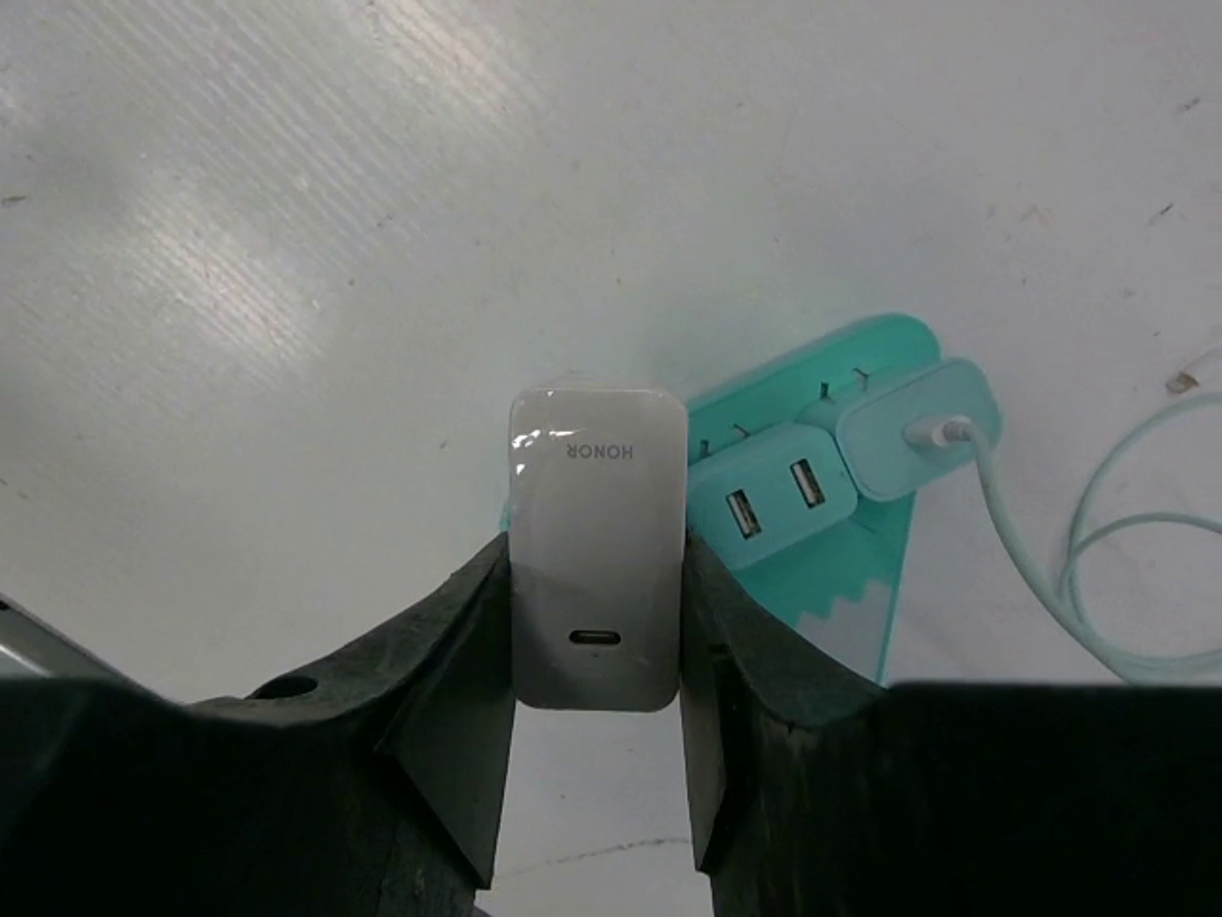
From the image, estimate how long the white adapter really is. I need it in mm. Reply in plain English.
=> My estimate is 54 millimeters.
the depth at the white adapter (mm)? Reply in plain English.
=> It's 120 millimeters away.
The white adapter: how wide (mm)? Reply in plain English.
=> Best guess: 28 millimeters.
